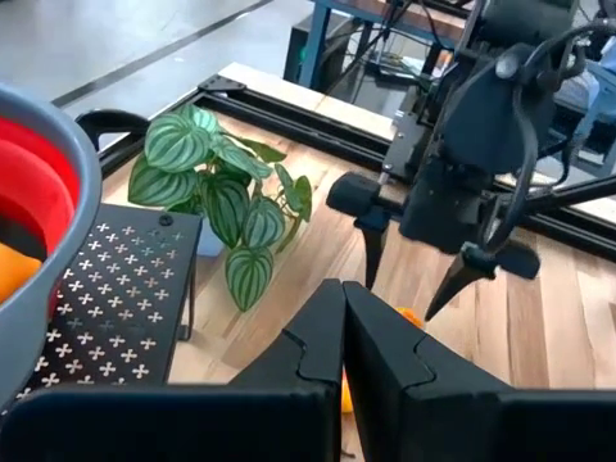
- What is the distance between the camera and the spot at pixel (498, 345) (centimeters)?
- ~43.8 cm
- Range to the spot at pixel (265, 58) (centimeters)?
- ~294.4 cm
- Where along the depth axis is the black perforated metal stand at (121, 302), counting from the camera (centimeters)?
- ~23.1 cm
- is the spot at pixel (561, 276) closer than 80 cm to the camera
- yes
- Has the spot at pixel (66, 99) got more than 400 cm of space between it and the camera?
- no
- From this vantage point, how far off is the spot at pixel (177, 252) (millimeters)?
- ~265 mm
